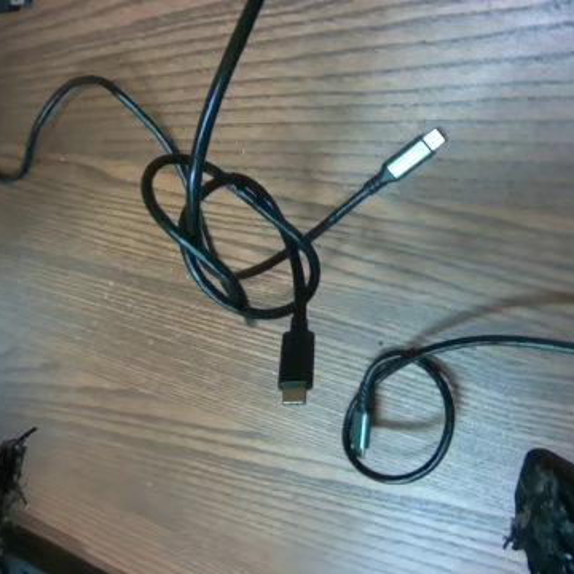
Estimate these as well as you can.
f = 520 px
Measured sideways from the fingers, the position of the plug at (298, 337) is 1 centimeter right.
